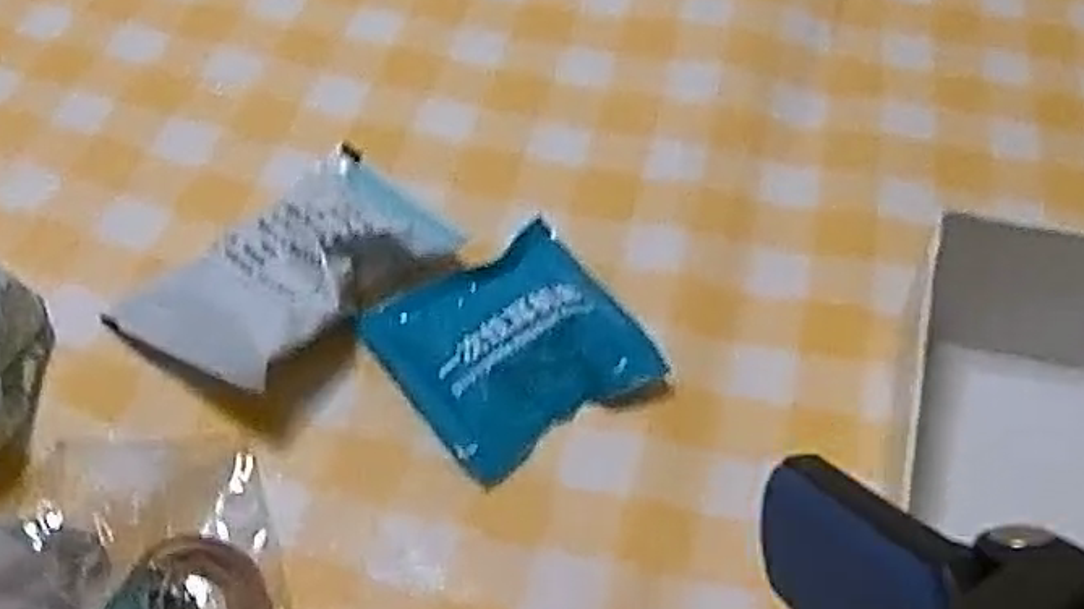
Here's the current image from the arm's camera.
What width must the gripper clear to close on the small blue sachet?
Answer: 0.063 metres
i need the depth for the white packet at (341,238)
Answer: 0.344 metres
